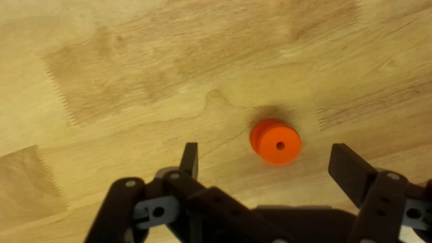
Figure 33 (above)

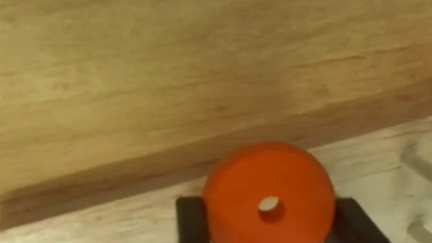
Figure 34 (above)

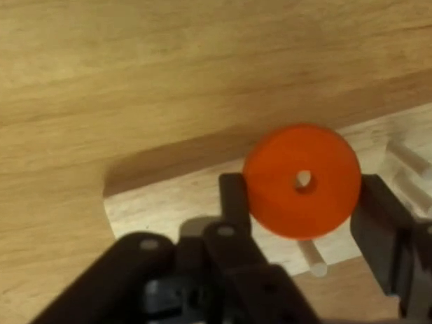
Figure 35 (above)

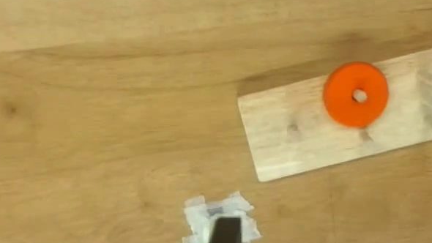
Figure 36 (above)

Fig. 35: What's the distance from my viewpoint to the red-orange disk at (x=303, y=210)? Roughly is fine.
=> Around 0.15 m.
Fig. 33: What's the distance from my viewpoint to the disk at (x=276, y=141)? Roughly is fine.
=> Around 0.21 m.
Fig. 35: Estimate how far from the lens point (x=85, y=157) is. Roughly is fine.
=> Around 0.19 m.
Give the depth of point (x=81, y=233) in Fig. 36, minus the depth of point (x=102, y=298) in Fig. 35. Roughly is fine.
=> 0.24 m.
